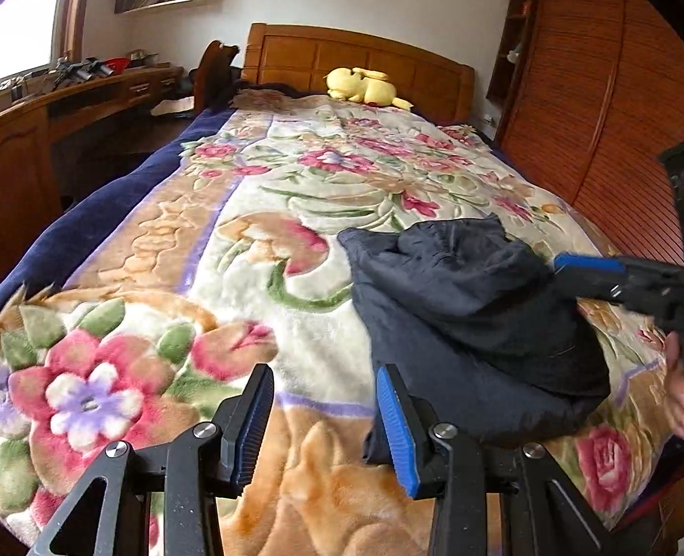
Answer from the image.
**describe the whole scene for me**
A bedroom with a large bed covered by a plush floral blanket, with a dark bunched-up piece of fabric on it and a yellow plush toy near the wooden headboard. A wooden desk with clutter on it is by the window on the left, and a tall reddish-brown wooden cabinet is on the right. Black gripper jaws with blue pads show at the bottom, and part of another one with a hand comes in from the right.

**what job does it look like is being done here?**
Probably folding or handling a dark cloth item on the bed.

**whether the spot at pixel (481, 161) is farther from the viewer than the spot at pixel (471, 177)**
yep

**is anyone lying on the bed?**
No, nobody is on it.

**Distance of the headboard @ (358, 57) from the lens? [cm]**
145.5 cm

